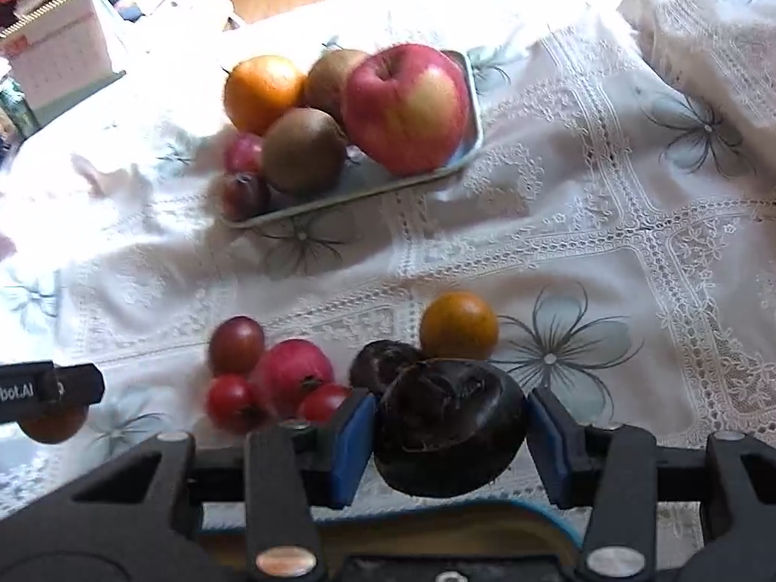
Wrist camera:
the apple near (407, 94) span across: 7 cm
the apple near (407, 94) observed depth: 29 cm
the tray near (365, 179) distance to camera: 35 cm
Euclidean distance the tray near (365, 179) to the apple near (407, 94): 8 cm
